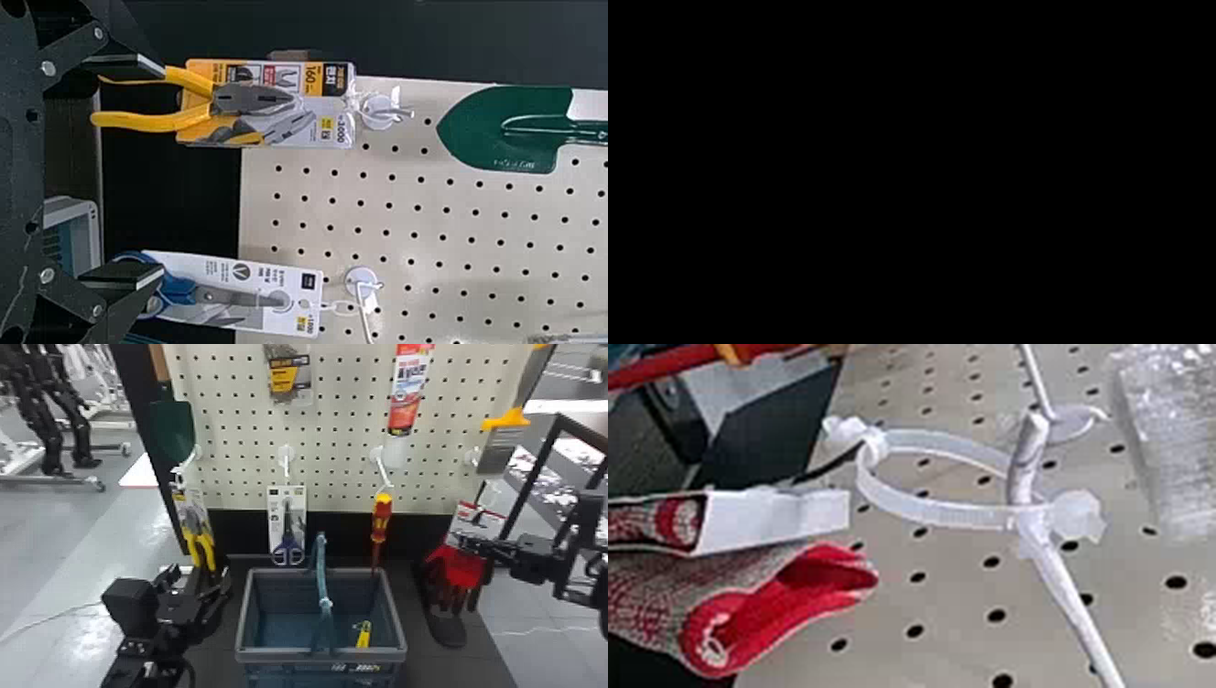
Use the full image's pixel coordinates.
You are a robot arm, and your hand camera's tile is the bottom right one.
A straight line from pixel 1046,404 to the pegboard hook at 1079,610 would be 192 millimeters long.
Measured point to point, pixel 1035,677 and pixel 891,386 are 262 millimeters apart.
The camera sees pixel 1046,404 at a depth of 308 millimeters.
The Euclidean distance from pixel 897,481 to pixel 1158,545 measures 131 millimeters.
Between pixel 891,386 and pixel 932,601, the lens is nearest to pixel 932,601.
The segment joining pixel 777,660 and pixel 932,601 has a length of 62 millimeters.
